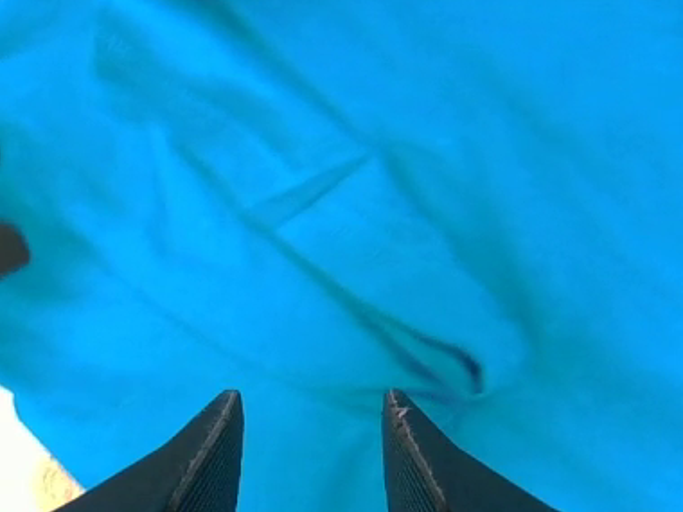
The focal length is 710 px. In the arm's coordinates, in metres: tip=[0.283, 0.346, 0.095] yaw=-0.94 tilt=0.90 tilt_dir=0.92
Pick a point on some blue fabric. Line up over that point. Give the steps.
Blue fabric: pixel (514, 150)
Where the gripper would land: (396, 372)
Error right in the picture ≈ 0.035 m
Error up in the picture ≈ 0.067 m
Picture right, in the arm's axes = (cos(yaw), sin(yaw)) = (cos(-0.94), sin(-0.94)) = (0.590, -0.808)
Picture up, in the arm's axes = (-sin(yaw), cos(yaw)) = (0.808, 0.590)
Move = error right × picture right + error up × picture up = 0.035 × (0.590, -0.808) + 0.067 × (0.808, 0.590) = (0.075, 0.011) m
New position = tip + move = (0.283, 0.346) + (0.075, 0.011) = (0.358, 0.357) m
Length of the move = √(0.075² + 0.011²) = 0.076 m
Lined up before moving (within 0.02 m)? 0.076 ≥ 0.02, so no
